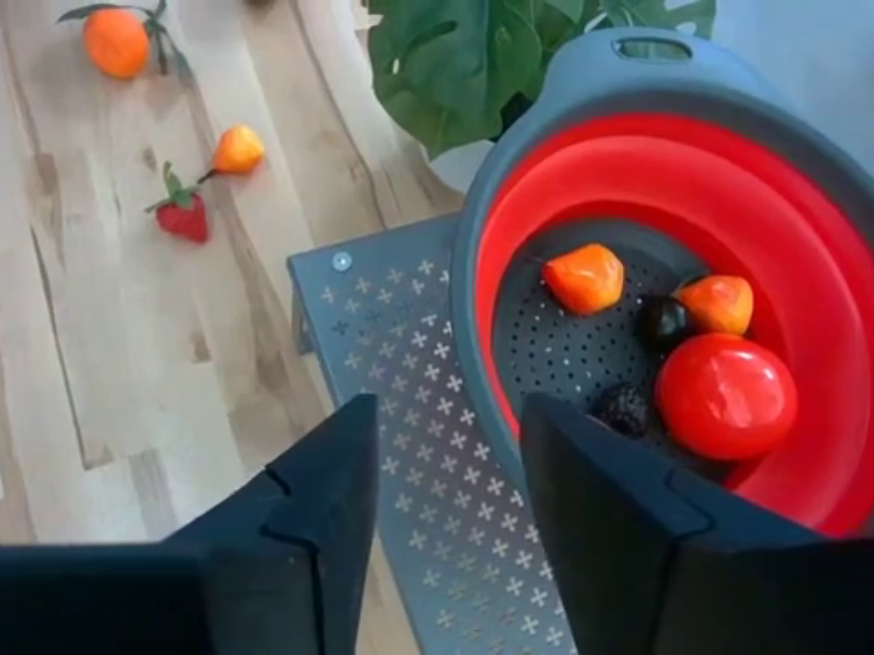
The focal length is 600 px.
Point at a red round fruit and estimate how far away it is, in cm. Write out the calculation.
Location: (727, 393)
Edge pixels: (726, 335), (726, 459)
Apparent size = 459 − 335 = 124 px
Real size ≈ 5.1 cm
Distance = focal length × real size / apparent size = 600 × 5.1 / 124 = 24.7 cm
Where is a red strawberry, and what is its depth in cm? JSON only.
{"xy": [181, 211], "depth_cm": 38.5}
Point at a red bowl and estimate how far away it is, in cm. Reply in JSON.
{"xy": [658, 170], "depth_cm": 26.4}
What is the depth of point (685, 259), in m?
0.291
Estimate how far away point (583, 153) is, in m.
0.250
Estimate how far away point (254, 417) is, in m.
0.378
